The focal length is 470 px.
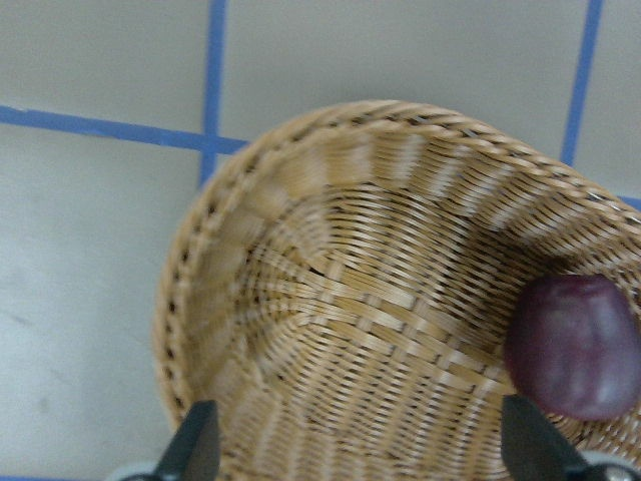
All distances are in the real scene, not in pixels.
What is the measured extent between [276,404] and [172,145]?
0.175 m

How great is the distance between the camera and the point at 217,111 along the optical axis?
283 mm

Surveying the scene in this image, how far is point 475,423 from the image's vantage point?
1.044 ft

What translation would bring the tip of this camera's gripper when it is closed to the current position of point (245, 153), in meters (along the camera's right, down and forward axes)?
(-0.049, -0.099, 0.064)

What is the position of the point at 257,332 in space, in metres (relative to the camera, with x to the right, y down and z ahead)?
(-0.041, 0.058, 0.296)

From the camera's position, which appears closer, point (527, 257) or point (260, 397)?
point (260, 397)

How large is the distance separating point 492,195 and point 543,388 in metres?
0.115

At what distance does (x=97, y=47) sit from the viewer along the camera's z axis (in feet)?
0.883

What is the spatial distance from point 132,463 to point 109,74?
0.817 feet

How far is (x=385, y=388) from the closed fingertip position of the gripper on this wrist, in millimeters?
159

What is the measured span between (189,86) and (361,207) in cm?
12.7

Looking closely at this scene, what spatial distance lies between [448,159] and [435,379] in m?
0.148

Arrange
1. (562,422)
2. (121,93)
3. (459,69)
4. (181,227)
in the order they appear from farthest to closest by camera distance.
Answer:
(562,422), (459,69), (121,93), (181,227)

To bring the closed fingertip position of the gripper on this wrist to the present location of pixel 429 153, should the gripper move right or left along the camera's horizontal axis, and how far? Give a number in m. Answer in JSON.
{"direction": "right", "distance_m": 0.047}

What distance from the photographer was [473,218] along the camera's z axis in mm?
302

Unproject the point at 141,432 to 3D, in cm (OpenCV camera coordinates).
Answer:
(-12.0, 12.7, 30.8)

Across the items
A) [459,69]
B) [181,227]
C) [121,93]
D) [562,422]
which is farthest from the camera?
[562,422]

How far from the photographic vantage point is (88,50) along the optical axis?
10.59 inches

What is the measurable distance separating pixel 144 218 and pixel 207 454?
0.188 meters

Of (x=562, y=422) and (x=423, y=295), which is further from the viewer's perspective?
(x=562, y=422)

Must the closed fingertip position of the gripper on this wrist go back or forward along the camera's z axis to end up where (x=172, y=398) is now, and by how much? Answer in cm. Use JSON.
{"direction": "forward", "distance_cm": 7.4}

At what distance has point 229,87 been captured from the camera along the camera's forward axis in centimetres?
28.1

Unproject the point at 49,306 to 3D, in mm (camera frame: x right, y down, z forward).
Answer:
(-170, 41, 289)

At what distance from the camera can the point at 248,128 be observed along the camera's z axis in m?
0.286

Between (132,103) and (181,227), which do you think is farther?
(132,103)

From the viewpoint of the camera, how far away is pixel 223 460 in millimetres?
245

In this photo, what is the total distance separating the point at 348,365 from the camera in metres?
0.305
